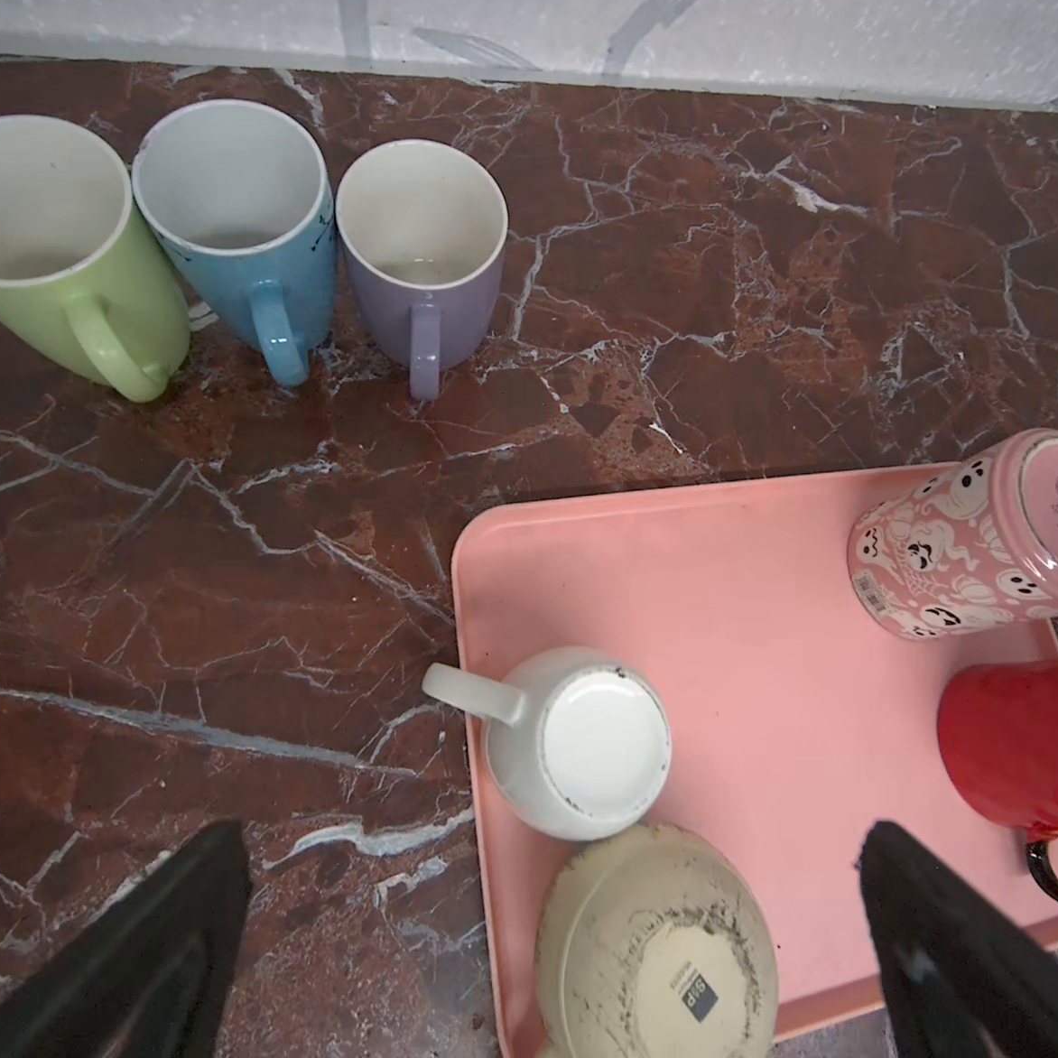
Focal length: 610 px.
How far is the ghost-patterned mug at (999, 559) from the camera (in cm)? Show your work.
Actual span: about 8.1 cm
Edges: (978, 454), (1012, 621)
Apparent span = sqrt((1012 - 978)^2 + (621 - 454)^2) = 170 px
Distance = focal length * actual span / apparent span = 610 * 8.1 / 170 = 29.1 cm
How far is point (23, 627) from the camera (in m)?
0.299
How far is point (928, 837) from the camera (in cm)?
35.2
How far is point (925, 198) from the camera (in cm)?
51.6
